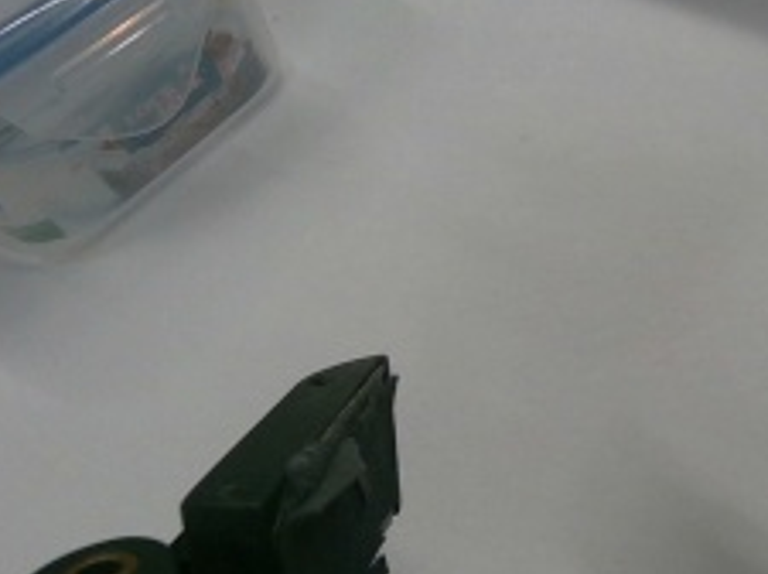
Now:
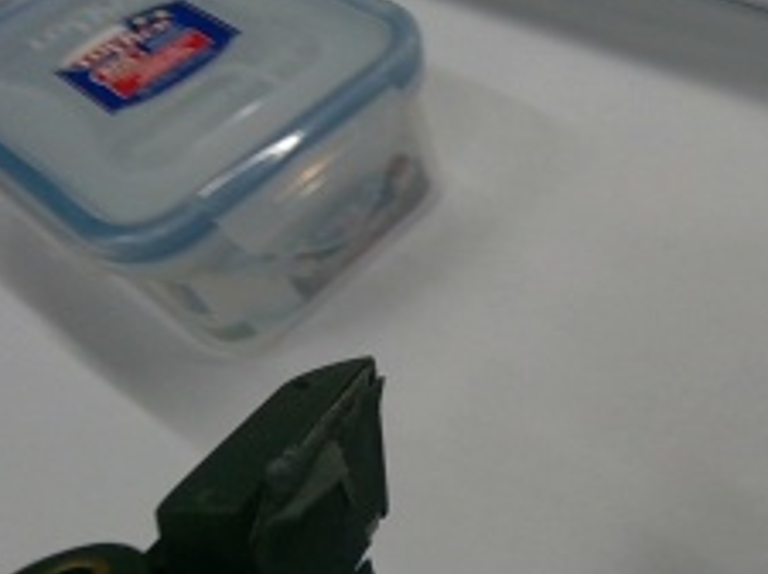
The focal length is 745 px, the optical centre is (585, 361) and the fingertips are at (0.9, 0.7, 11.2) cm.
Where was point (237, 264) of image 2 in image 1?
[23, 151]
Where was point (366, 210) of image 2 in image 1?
[185, 94]
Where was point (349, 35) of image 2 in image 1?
out of view
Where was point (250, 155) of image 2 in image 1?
[17, 18]
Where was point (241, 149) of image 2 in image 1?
[7, 11]
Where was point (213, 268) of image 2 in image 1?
out of view
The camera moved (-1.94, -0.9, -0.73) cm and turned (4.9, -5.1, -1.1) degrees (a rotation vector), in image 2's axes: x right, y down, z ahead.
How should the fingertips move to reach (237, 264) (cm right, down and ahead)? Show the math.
Match in image 1: (23, 151)
Lens distortion: small
With the camera's turn undone = (23, 151) rotated by (-4.9, 5.1, 1.1) degrees = (134, 219)
Parallax in x = 134 - 237 = -103 px
Pixels from centre = 134 - 585 = -451 px
Depth = (focal length * move right - pixels from centre * move ahead) / parallax = (745 * (-1.94) - (-451) * (-0.73)) / (-103) = (-1445.3 - 329.23) / (-103) = -1774.53 / (-103) = 17.2 cm
Right of the camera = (x - centre x) * depth / focal length = (237 - 585) * 17.2 / 745 = -8.0 cm
Down from the camera = (y - centre y) * depth / focal length = (264 - 361) * 17.2 / 745 = -2.2 cm
From the fingertips = (right, down, depth) - fingertips = (-8.0, -2.2, 17.2) - (0.9, 0.7, 11.2) = (-8.9, -2.9, 6.0) cm
Between the fingers? no
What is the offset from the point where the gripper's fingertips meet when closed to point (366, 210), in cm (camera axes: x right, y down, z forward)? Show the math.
Match in image 1: (185, 94)
Lens distortion: small
With the camera's turn undone = (185, 94) rotated by (-4.9, 5.1, 1.1) degrees = (280, 167)
Parallax in x = 280 - 366 = -86 px
Pixels from centre = 280 - 585 = -305 px
Depth = (focal length * move right - pixels from centre * move ahead) / parallax = (745 * (-1.94) - (-305) * (-0.73)) / (-86) = (-1445.3 - 222.65) / (-86) = -1667.95 / (-86) = 19.4 cm
Right of the camera = (x - centre x) * depth / focal length = (366 - 585) * 19.4 / 745 = -5.7 cm
Down from the camera = (y - centre y) * depth / focal length = (210 - 361) * 19.4 / 745 = -3.9 cm
From the fingertips = (right, down, depth) - fingertips = (-5.7, -3.9, 19.4) - (0.9, 0.7, 11.2) = (-6.6, -4.6, 8.2) cm
Between the fingers? no
